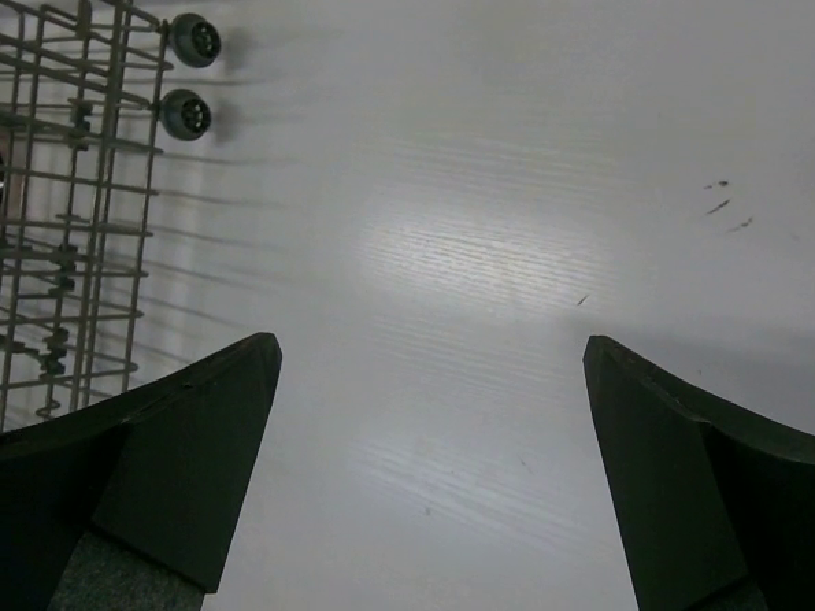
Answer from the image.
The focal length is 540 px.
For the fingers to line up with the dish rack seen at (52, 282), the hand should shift 32.6 cm left.
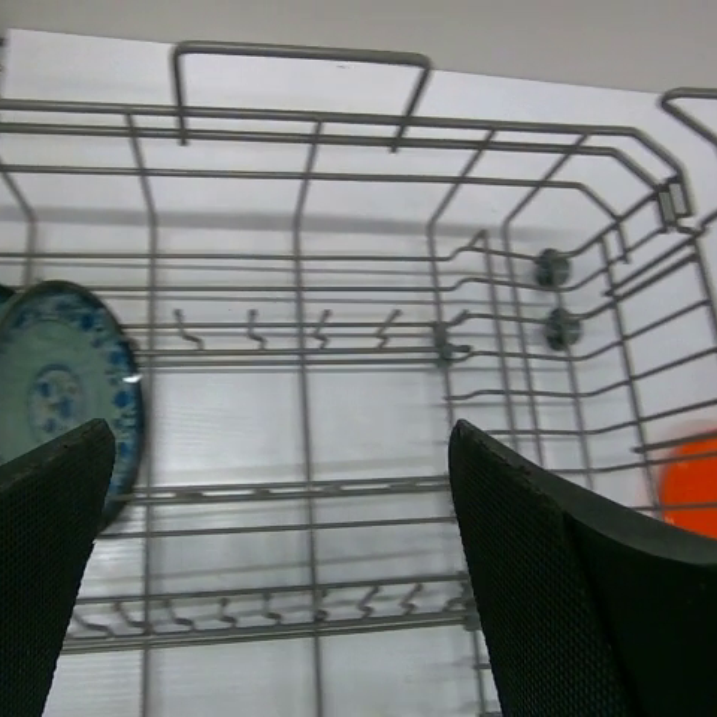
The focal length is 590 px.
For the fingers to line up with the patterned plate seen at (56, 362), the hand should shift 13.8 cm left.
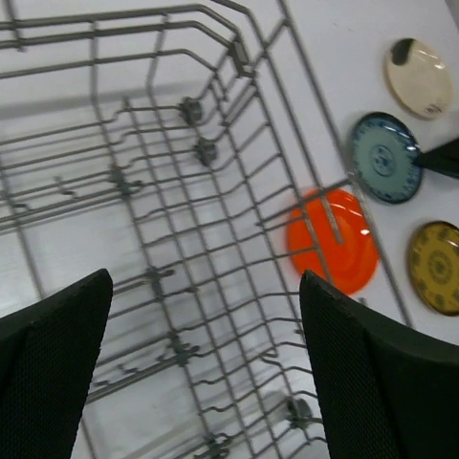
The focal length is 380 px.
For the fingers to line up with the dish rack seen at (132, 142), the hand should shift 9.8 cm left.
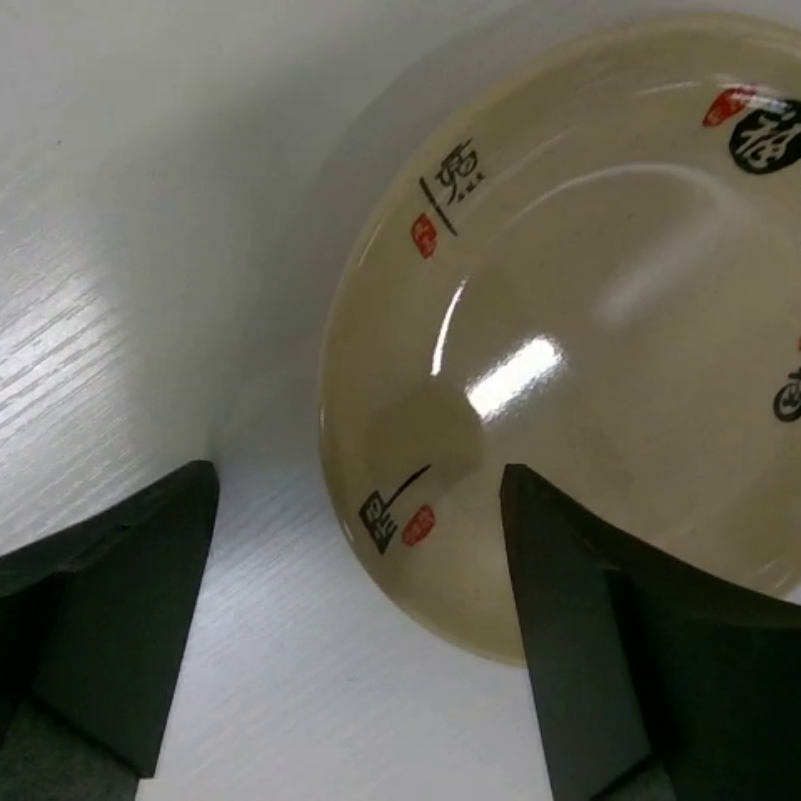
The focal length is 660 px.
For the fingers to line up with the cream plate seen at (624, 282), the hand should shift 6.2 cm right.
